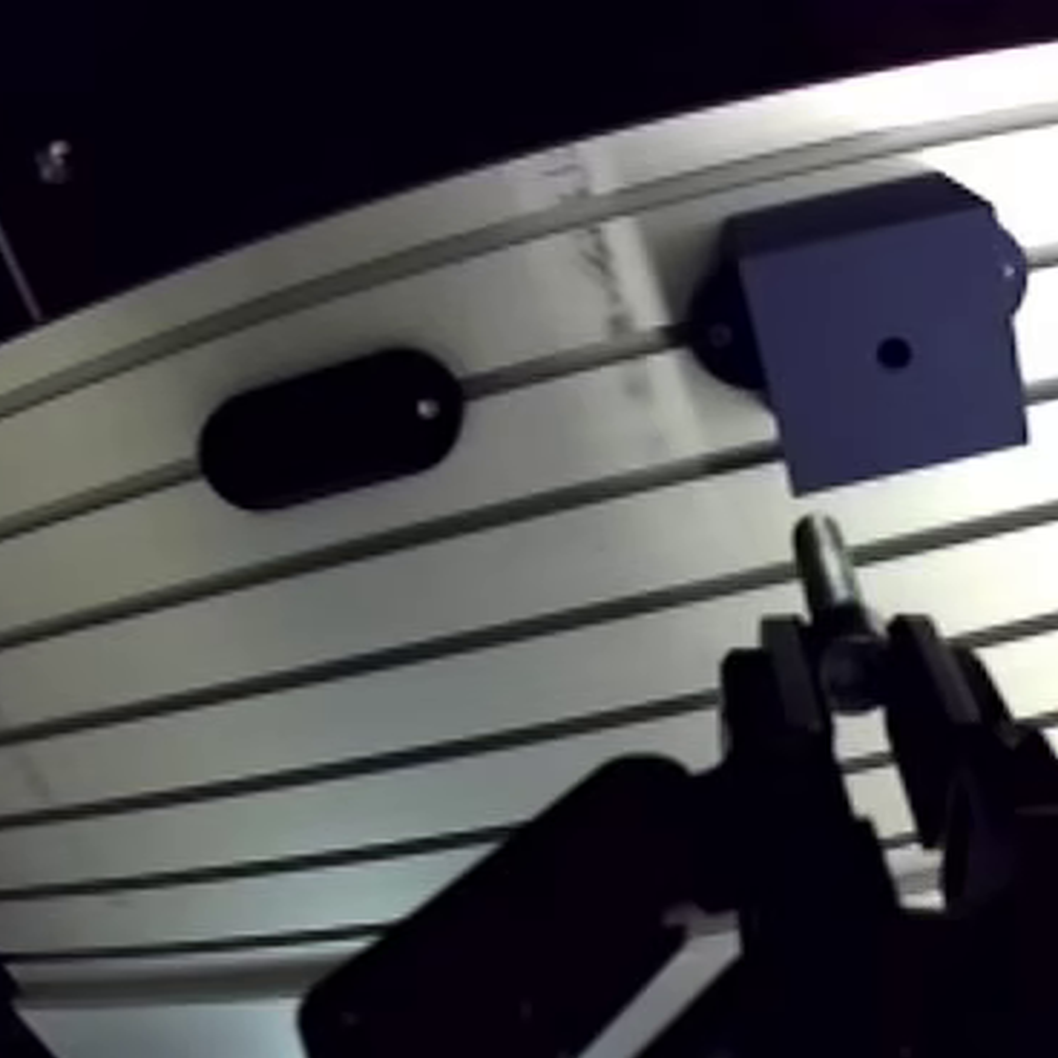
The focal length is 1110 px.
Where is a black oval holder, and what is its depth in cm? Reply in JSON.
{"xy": [329, 426], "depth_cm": 37.8}
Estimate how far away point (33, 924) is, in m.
0.532
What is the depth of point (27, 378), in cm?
38.2
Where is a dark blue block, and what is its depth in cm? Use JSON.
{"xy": [878, 329], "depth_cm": 30.2}
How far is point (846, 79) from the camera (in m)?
0.333
